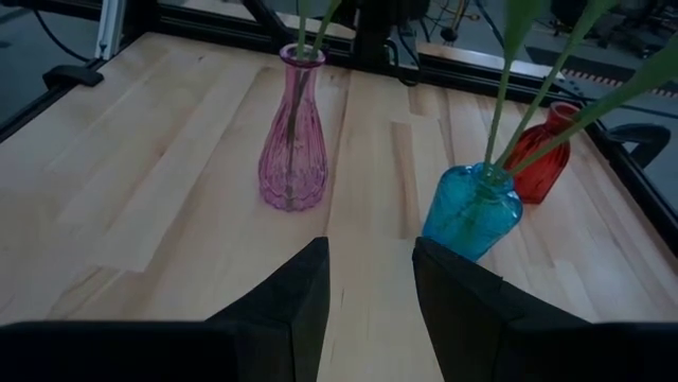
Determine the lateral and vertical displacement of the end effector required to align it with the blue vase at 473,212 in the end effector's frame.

In gripper coordinates, pointing the fingers straight at the blue vase at 473,212 calls for a shift of 0.090 m right and 0.052 m down.

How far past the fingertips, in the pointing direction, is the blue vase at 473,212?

The along-axis distance from the fingertips to the blue vase at 473,212 works out to 0.147 m.

